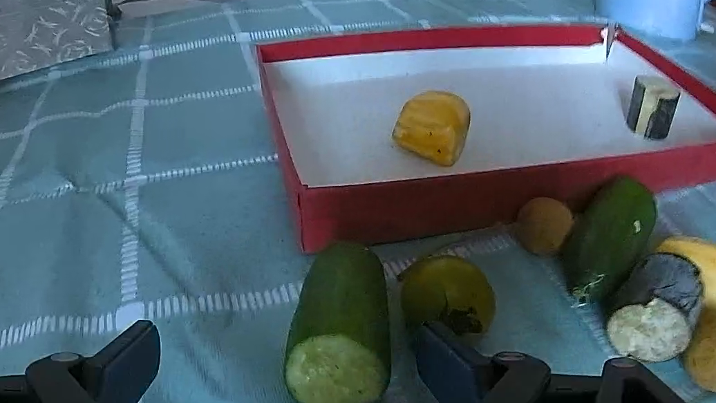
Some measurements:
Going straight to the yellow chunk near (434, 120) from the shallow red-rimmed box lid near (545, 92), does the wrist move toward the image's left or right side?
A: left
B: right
A

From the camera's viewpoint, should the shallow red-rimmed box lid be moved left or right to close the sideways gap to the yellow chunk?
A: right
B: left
B

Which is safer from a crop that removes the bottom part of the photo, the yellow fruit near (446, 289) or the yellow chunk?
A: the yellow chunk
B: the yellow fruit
A

